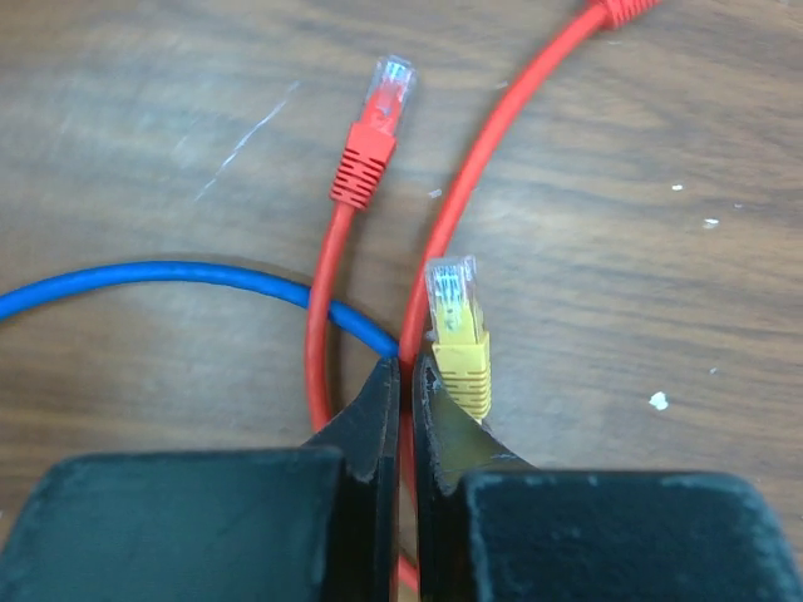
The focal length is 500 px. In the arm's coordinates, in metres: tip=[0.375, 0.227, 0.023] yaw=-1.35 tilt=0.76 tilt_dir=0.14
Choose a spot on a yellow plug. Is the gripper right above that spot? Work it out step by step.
Yellow plug: pixel (454, 320)
Spot straight below the gripper: (404, 360)
Error right in the picture ≈ 0.011 m
Error up in the picture ≈ 0.018 m
Picture right, in the arm's axes = (cos(yaw), sin(yaw)) = (cos(-1.35), sin(-1.35)) = (0.219, -0.976)
Picture up, in the arm's axes = (-sin(yaw), cos(yaw)) = (0.976, 0.219)
Move = error right × picture right + error up × picture up = 0.011 × (0.219, -0.976) + 0.018 × (0.976, 0.219) = (0.020, -0.007) m
New position = tip + move = (0.375, 0.227) + (0.020, -0.007) = (0.395, 0.220) m
Distance to move = √(0.020² + (-0.007)²) = 0.021 m
Lined up (within 0.02 m)? 0.021 ≥ 0.02, so no
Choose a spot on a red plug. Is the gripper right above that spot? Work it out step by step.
Red plug: pixel (377, 126)
Spot straight below the gripper: (404, 360)
Error right in the picture ≈ -0.009 m
Error up in the picture ≈ 0.071 m
Picture right, in the arm's axes = (cos(yaw), sin(yaw)) = (cos(-1.35), sin(-1.35)) = (0.219, -0.976)
Picture up, in the arm's axes = (-sin(yaw), cos(yaw)) = (0.976, 0.219)
Move = error right × picture right + error up × picture up = -0.009 × (0.219, -0.976) + 0.071 × (0.976, 0.219) = (0.067, 0.024) m
New position = tip + move = (0.375, 0.227) + (0.067, 0.024) = (0.442, 0.251) m
Distance to move = √(0.067² + 0.024²) = 0.071 m
Lined up (within 0.02 m)? 0.071 ≥ 0.02, so no
